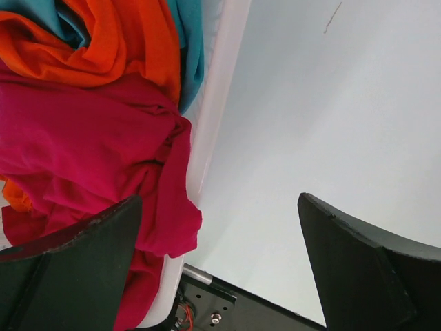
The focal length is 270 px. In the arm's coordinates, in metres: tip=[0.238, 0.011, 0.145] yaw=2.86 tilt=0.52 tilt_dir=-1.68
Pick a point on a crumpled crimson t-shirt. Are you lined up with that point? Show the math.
Crumpled crimson t-shirt: pixel (82, 152)
Going straight down, the gripper lands at: (234, 137)
Error right in the picture ≈ -0.086 m
Error up in the picture ≈ 0.021 m, ignoring height (the point only appears below the landing spot because of the viewpoint)
Picture right, in the arm's axes = (cos(yaw), sin(yaw)) = (cos(2.86), sin(2.86)) = (-0.961, 0.278)
Picture up, in the arm's axes = (-sin(yaw), cos(yaw)) = (-0.278, -0.961)
Move = error right × picture right + error up × picture up = -0.086 × (-0.961, 0.278) + 0.021 × (-0.278, -0.961) = (0.077, -0.044) m
Goal = tip + move = (0.238, 0.011) + (0.077, -0.044) = (0.315, -0.033) m
Distance to move = √(0.077² + (-0.044)²) = 0.089 m
Lined up (within 0.02 m)? 0.089 ≥ 0.02, so no
